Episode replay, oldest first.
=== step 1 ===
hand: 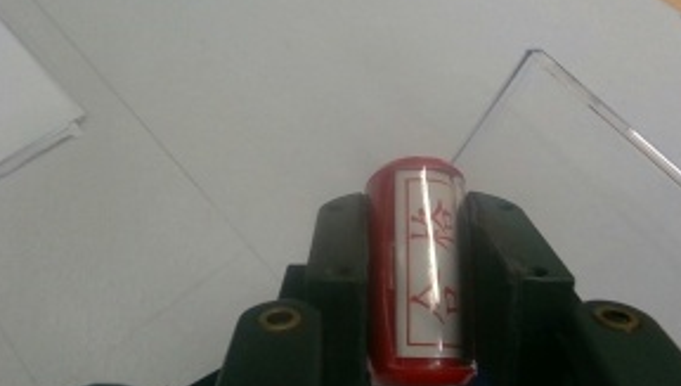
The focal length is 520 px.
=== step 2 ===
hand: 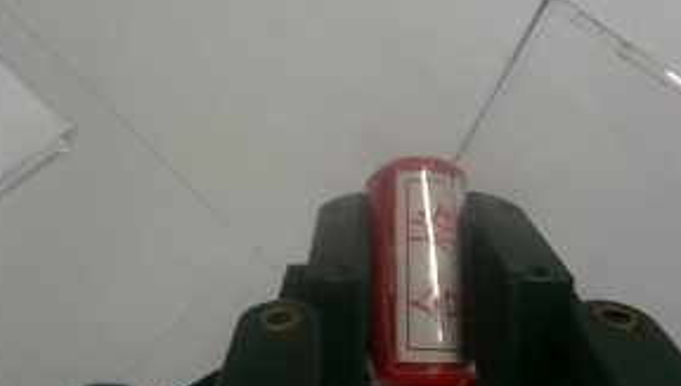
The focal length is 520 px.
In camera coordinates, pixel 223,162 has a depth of 8.9in.
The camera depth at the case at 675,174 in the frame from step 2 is 8.4in.
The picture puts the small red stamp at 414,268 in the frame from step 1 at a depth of 3.7in.
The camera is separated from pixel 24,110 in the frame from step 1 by 9.7in.
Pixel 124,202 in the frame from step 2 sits 8.6in from the camera.
